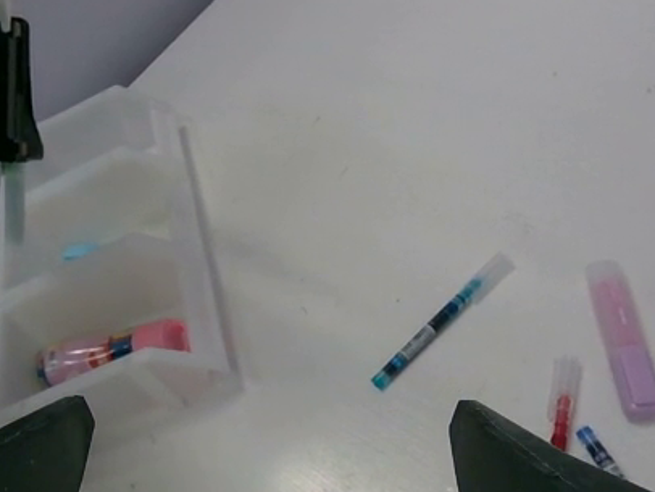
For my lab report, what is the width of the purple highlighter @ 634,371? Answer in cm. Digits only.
2.6
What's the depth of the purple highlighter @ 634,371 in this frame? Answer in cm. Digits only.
40.1
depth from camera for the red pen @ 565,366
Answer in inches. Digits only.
16.6
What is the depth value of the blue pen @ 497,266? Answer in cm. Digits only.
48.1
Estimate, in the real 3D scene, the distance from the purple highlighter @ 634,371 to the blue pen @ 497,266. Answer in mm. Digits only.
127
